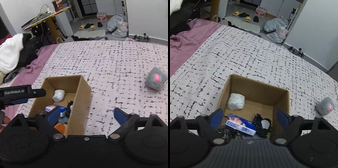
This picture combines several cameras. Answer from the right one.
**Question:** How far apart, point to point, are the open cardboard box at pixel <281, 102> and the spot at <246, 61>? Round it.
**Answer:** 24 centimeters

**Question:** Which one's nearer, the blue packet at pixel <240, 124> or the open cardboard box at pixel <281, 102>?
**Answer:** The blue packet

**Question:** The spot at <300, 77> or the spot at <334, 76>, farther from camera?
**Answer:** The spot at <334, 76>

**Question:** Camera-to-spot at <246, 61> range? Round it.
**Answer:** 43 centimeters

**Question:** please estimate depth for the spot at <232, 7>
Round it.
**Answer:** 205 centimeters

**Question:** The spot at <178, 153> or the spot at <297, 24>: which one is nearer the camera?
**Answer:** The spot at <178, 153>

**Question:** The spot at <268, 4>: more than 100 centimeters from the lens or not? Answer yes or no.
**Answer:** Yes

